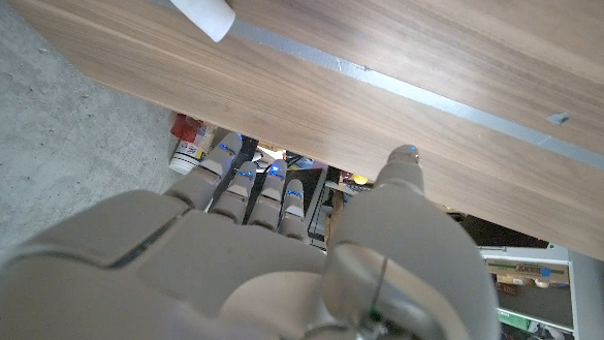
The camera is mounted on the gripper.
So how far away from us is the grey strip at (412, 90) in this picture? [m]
0.245 m

